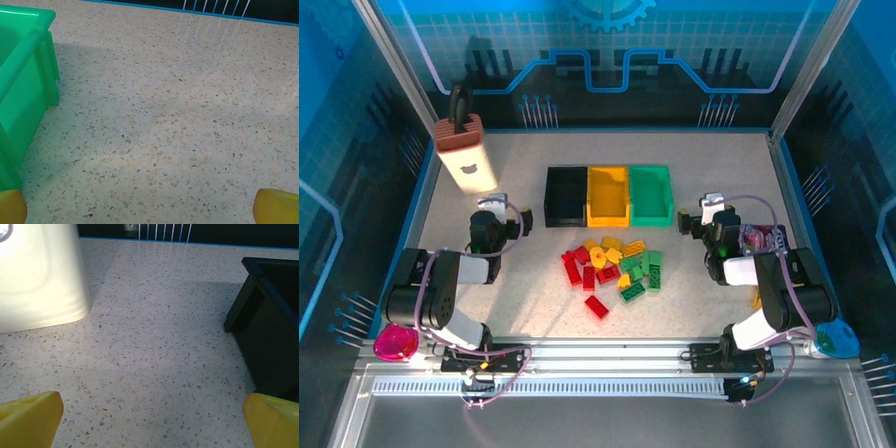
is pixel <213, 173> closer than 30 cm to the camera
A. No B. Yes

B

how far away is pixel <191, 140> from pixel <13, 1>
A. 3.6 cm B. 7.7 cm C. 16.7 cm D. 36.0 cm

D

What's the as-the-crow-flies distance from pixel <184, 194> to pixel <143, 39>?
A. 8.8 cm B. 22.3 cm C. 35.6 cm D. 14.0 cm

B

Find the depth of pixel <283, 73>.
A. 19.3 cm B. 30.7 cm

B

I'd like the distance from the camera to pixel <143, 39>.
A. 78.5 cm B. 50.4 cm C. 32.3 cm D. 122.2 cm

C

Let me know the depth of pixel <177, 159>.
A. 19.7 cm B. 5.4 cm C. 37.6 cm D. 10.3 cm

A

